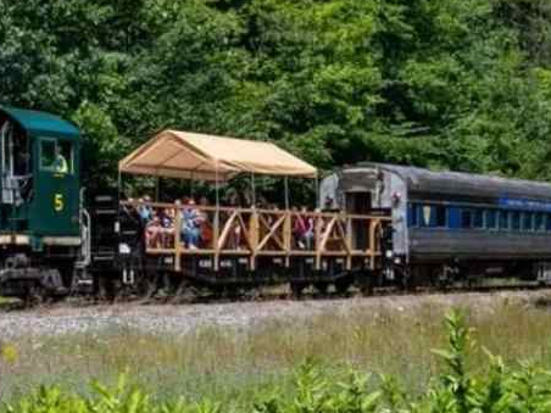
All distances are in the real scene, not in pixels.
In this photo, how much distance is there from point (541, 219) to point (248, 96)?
9744mm

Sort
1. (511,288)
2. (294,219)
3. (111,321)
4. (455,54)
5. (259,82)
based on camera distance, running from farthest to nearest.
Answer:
1. (455,54)
2. (259,82)
3. (511,288)
4. (294,219)
5. (111,321)

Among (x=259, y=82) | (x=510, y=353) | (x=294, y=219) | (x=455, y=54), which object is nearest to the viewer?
(x=510, y=353)

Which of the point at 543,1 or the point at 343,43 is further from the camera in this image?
the point at 543,1

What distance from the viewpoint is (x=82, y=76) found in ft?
111

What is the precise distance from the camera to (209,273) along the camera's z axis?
99.5ft

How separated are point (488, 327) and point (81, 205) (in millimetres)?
10835

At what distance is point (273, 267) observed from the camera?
32.1m

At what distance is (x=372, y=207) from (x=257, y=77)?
39.3 ft

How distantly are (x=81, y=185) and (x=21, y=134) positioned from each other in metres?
1.82

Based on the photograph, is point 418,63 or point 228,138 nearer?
point 228,138

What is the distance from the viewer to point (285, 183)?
32528mm

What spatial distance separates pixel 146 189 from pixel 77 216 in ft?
39.0

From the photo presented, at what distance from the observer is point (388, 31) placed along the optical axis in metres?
51.7

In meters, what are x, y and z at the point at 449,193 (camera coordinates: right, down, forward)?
(4.55, -0.36, 36.29)

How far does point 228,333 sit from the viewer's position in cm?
1729

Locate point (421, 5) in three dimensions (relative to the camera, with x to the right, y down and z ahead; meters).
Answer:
(5.62, -7.84, 52.95)

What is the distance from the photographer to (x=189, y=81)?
37.2 m

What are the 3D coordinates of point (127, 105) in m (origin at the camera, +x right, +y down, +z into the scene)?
(-3.92, -2.69, 35.35)

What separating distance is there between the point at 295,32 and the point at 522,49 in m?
36.5

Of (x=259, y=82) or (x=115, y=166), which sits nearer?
(x=115, y=166)

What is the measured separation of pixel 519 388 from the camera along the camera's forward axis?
6279 millimetres

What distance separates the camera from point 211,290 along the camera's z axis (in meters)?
31.9
